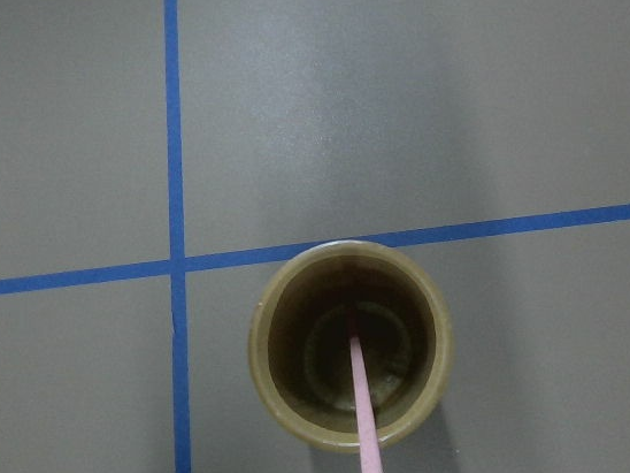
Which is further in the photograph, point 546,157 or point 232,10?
point 232,10

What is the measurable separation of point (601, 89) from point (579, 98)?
0.017 meters

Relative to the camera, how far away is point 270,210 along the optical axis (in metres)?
0.361

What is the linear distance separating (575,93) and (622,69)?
0.124 ft

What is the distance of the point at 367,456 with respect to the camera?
0.579 feet

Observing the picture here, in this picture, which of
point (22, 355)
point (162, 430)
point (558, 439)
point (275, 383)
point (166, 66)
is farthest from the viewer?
point (166, 66)

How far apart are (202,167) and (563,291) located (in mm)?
252

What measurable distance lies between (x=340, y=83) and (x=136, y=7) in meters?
0.173

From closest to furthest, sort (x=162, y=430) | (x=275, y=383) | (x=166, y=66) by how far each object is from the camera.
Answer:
(x=275, y=383), (x=162, y=430), (x=166, y=66)

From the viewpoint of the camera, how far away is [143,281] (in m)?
0.359

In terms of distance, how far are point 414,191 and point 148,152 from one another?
18.9 cm

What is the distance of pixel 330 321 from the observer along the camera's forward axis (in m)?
0.321

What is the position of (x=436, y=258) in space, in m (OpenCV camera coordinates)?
(0.078, 0.014, 0.340)

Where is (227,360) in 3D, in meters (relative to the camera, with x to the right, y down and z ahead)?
(-0.056, 0.079, 0.340)

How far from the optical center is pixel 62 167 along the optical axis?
1.265 ft

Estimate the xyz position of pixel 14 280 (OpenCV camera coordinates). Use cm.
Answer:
(-20.4, 3.0, 36.9)

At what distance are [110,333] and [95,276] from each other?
0.040 meters

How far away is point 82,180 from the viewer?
38.1 centimetres

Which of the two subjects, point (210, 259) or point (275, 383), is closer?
point (275, 383)

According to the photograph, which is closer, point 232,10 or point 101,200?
point 101,200

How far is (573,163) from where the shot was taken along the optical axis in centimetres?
34.6

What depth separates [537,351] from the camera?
12.60 inches

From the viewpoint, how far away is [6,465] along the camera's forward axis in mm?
339
